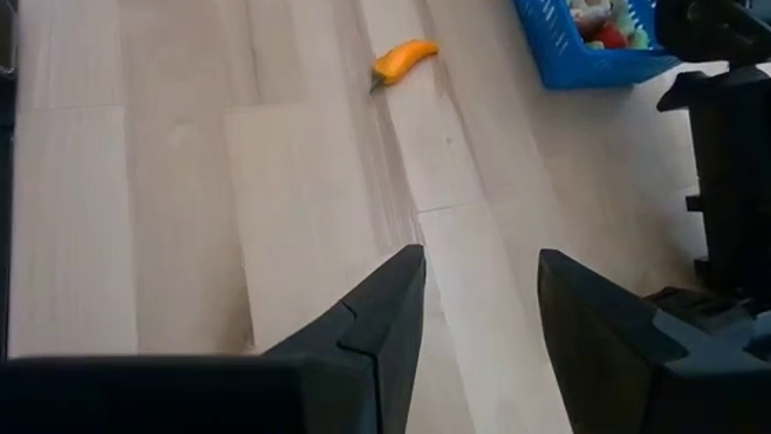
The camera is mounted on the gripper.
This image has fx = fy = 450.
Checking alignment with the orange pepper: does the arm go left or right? Left.
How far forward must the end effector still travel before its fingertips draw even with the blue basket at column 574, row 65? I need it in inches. 8.1 inches.
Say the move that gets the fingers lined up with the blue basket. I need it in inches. Right 2.9 inches, up 1.1 inches.
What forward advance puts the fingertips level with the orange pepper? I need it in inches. 7.5 inches.
